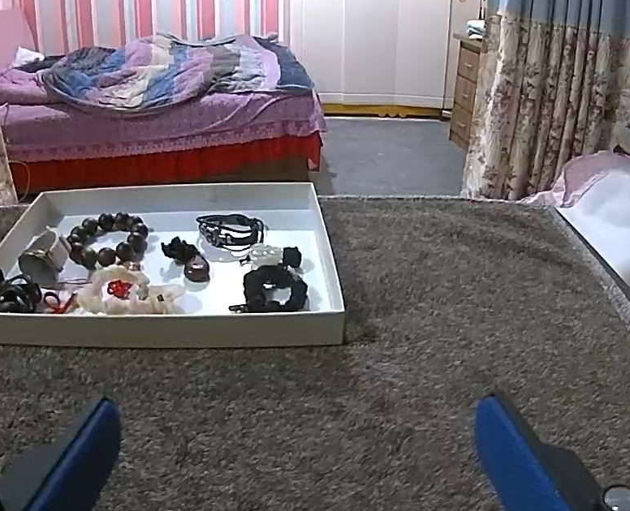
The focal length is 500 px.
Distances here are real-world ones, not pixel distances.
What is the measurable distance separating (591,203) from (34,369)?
150.0 centimetres

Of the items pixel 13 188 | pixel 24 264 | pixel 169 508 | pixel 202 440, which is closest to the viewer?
pixel 169 508

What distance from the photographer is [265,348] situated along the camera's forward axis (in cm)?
38.2

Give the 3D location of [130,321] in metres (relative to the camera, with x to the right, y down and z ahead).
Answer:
(-0.139, 0.050, 0.358)

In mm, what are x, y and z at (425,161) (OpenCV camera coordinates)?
(666, -566, 2919)

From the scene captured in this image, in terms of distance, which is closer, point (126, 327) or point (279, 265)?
point (126, 327)

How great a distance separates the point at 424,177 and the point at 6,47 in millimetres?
3230

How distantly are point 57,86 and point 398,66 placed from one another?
2.451 m

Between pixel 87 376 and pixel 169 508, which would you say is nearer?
pixel 169 508

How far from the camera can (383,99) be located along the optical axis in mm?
3693

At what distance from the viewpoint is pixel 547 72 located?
5.070ft

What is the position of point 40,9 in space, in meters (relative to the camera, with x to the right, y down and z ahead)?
(-2.315, -2.109, 3.415)

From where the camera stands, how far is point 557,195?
1.493 m

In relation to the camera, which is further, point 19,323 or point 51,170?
point 51,170

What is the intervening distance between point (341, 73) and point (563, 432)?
3594 millimetres

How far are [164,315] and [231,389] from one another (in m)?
0.088

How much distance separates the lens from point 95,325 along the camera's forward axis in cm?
35.6

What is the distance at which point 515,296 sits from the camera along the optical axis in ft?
1.491

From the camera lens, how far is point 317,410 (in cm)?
33.2

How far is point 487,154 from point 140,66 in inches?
71.91

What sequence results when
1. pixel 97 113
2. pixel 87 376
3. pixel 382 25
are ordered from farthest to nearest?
1. pixel 382 25
2. pixel 97 113
3. pixel 87 376

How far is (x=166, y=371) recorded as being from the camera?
13.95 inches

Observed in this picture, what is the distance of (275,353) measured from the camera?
37.9 cm
